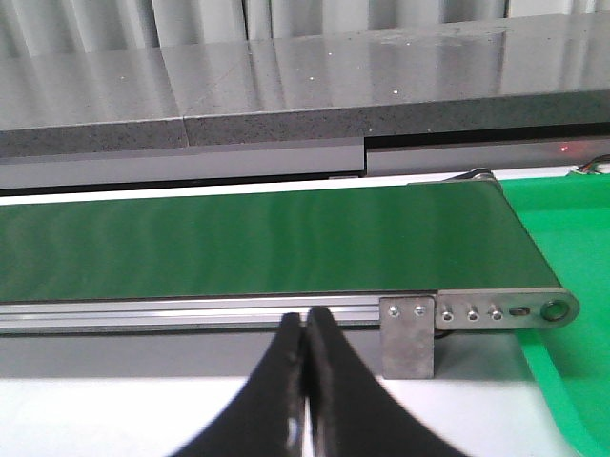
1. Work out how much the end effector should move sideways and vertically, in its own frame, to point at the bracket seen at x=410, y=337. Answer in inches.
Right by 2.6 inches; down by 4.1 inches
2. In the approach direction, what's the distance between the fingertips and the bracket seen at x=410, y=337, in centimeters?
Around 15.0 centimeters
